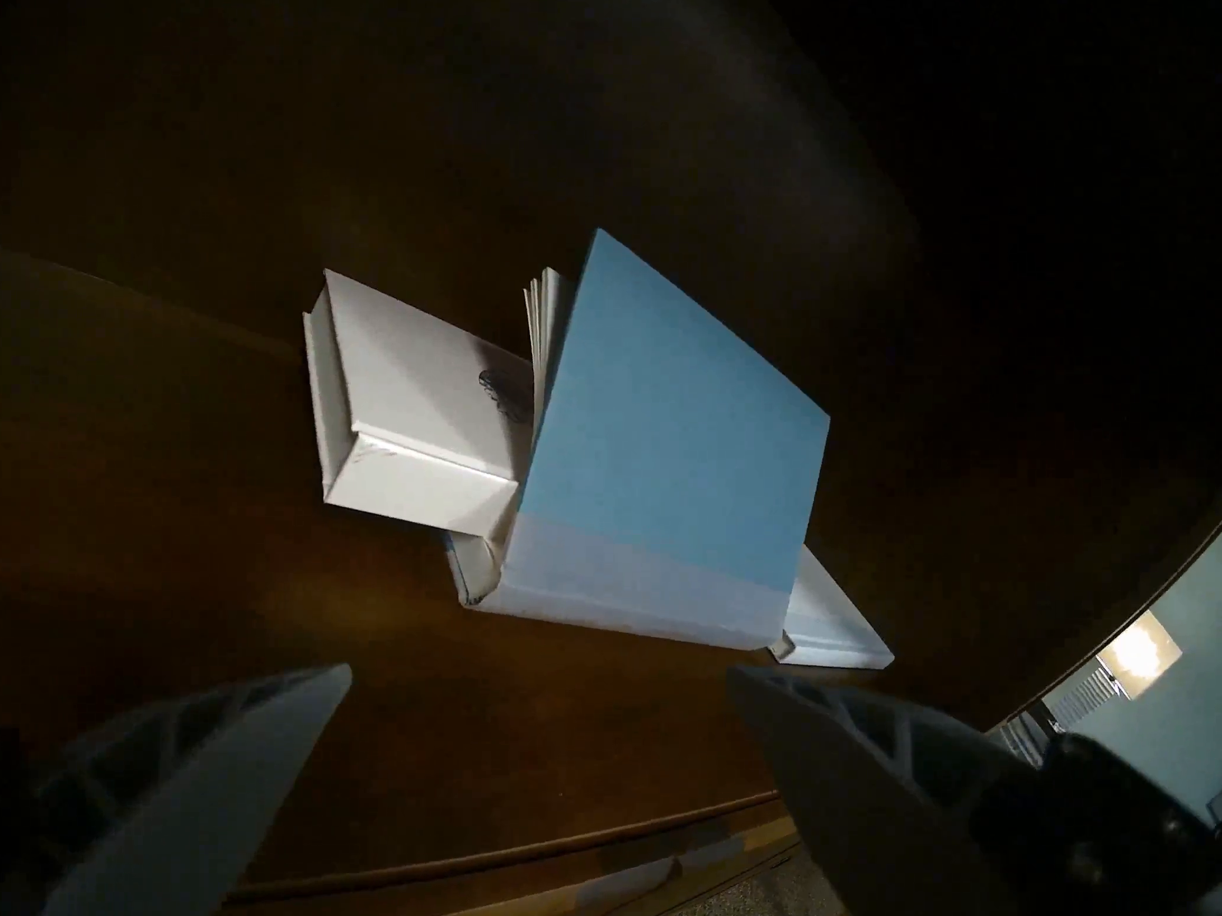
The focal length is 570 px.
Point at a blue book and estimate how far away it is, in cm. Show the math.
Pixel: (660, 517)
Edge pixels: (606, 627), (684, 293)
Size in the image = sqrt((684 - 606)^2 + (627 - 293)^2) = 343 px
Actual size ≈ 17.4 cm
Depth = focal length * actual size / size in the image = 570 * 17.4 / 343 = 28.9 cm
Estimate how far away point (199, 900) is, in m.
0.068
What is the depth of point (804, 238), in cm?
38.8
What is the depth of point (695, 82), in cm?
28.8
